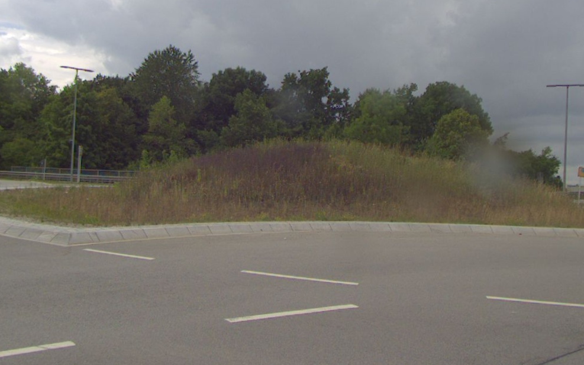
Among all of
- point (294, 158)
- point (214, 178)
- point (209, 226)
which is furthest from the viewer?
point (294, 158)

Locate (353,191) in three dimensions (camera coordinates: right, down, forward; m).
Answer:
(2.07, 0.30, 20.43)

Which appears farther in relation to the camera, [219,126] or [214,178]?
[219,126]

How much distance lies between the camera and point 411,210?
62.9 feet

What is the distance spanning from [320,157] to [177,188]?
6.38 metres

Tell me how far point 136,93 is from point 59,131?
35.9 feet

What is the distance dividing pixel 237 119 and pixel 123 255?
47.4 metres

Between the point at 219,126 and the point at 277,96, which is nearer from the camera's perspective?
the point at 219,126

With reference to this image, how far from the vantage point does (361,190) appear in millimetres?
20376

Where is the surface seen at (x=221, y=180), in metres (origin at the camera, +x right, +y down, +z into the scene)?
(-2.42, -0.06, 19.70)

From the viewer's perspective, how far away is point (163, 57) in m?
68.4

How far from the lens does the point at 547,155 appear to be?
256 feet

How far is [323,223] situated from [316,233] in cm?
130

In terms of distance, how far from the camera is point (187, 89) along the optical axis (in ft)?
224

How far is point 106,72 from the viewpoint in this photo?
224ft

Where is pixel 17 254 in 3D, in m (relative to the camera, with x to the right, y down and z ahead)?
(-3.97, 1.01, 8.09)

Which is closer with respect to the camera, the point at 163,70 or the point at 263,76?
the point at 163,70

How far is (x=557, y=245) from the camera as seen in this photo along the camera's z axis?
1208cm

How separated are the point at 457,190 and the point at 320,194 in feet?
17.7

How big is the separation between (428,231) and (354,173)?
801 centimetres

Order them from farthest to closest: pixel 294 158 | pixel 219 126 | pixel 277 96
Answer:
pixel 277 96 → pixel 219 126 → pixel 294 158

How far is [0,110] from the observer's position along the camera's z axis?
6754 centimetres

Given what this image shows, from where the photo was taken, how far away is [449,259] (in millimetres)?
9827
